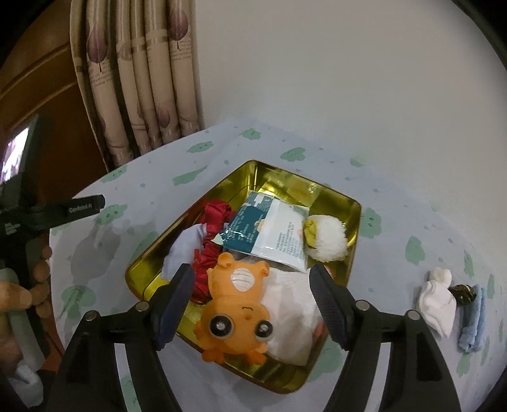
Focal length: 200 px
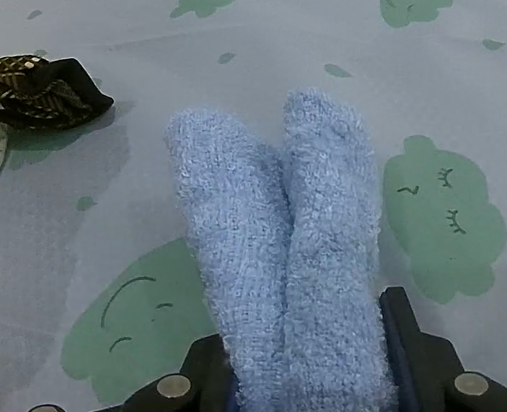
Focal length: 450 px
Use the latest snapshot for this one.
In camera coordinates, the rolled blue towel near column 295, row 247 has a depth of 0.089 m.
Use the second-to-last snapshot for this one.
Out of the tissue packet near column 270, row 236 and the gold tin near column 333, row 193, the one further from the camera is the gold tin.
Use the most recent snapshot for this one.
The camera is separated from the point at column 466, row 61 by 0.184 m.
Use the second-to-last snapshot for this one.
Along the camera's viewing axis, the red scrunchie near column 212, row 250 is 0.193 m out.
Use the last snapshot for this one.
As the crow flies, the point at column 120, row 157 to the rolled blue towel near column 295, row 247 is 0.110 m.
